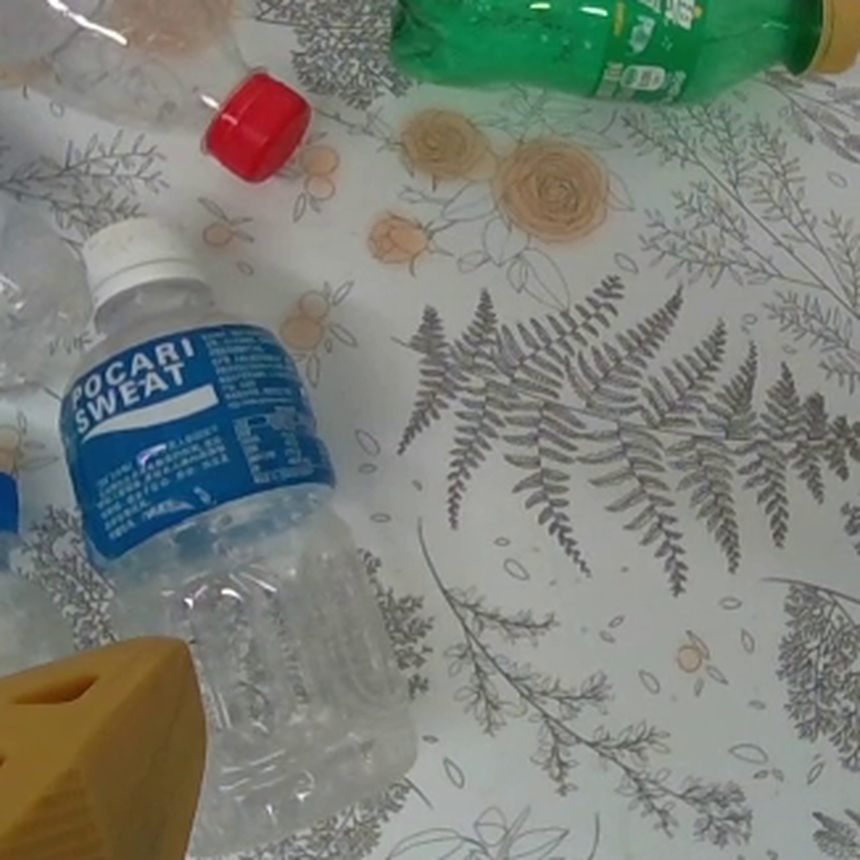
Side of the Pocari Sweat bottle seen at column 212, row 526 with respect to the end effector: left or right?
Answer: left
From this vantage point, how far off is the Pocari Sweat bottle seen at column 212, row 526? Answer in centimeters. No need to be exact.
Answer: 25 centimetres
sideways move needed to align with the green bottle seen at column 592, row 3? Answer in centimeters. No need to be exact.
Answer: right: 2 centimetres
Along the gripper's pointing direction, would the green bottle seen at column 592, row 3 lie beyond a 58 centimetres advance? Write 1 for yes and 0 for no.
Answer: 0
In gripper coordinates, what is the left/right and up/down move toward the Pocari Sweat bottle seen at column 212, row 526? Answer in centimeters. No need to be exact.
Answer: left: 8 centimetres / down: 8 centimetres
